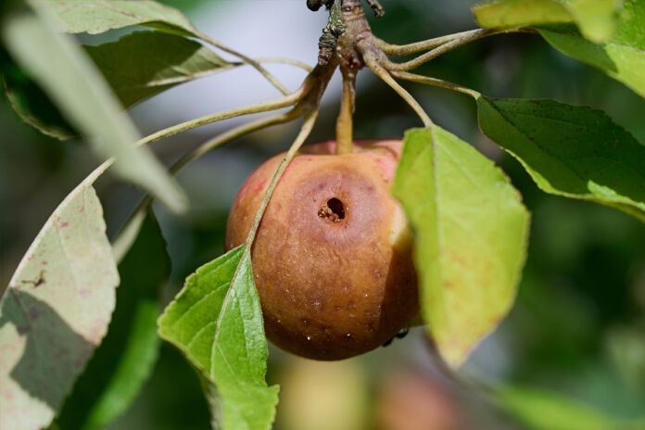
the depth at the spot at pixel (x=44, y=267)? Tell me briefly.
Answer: Estimated at 28.8 centimetres.
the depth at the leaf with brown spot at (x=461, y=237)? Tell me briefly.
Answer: 25.0 centimetres from the camera.
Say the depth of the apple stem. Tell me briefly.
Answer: Roughly 31.4 centimetres from the viewpoint.
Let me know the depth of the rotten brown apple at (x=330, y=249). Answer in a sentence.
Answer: Its depth is about 28.2 centimetres.
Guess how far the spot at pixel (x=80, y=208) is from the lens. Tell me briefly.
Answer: Maybe 29.5 centimetres.
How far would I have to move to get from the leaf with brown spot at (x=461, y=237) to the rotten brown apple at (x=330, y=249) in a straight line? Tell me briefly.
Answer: About 4.3 centimetres, straight-line.
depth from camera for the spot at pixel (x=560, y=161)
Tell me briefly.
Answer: Somewhere near 28.1 centimetres.
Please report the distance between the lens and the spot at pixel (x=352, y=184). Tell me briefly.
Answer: Somewhere near 28.8 centimetres.
